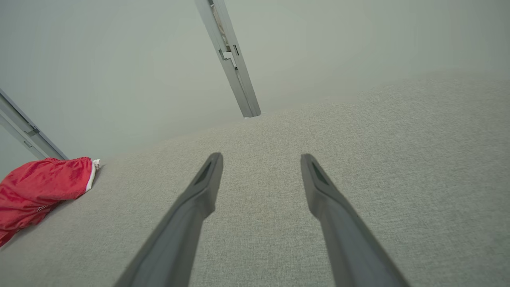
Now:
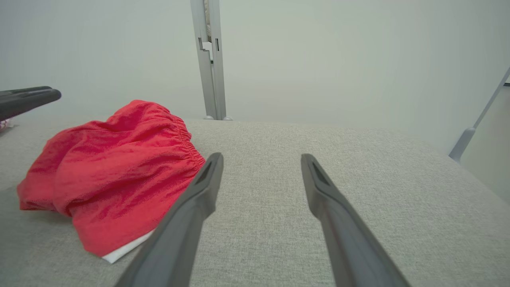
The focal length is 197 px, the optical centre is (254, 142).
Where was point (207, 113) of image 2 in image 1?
[243, 114]
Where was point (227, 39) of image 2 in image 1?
[243, 42]
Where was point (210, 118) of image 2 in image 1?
[245, 118]
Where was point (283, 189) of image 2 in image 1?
[332, 155]
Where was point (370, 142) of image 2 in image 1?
[411, 92]
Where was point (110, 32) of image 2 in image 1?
[147, 71]
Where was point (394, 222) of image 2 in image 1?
[452, 158]
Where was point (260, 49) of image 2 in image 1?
[276, 40]
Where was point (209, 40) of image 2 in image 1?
[228, 49]
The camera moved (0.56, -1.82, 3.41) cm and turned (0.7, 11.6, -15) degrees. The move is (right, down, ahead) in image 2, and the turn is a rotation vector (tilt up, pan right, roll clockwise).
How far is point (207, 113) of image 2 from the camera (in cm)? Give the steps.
In image 1: (243, 114)
Lens distortion: small
Without the rotation = (243, 114) rotated by (-0.7, -11.6, 15) degrees = (210, 108)
Shift in y = 108 - 113 = -5 px, too small to triangulate
Depth: about 73.5 cm
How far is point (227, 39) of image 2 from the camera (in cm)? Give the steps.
In image 1: (243, 42)
Lens distortion: small
Without the rotation = (243, 42) rotated by (-0.7, -11.6, 15) degrees = (229, 39)
Shift in x = 229 - 227 = 2 px, too small to triangulate
Depth: about 60.1 cm
